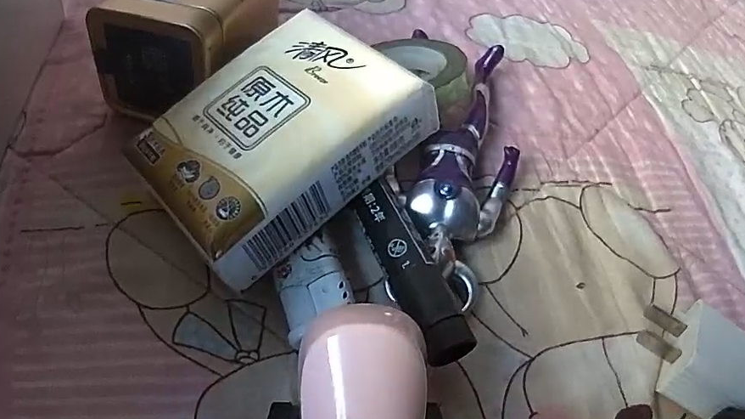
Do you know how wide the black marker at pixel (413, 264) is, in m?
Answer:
approximately 0.013 m
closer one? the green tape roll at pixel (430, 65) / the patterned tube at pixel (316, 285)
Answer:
the patterned tube
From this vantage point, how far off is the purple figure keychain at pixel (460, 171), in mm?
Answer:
approximately 158 mm
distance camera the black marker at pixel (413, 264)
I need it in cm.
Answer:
approximately 13.4 cm
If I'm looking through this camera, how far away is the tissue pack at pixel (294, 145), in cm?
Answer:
approximately 12.6 cm
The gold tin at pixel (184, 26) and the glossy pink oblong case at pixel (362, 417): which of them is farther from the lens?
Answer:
the gold tin
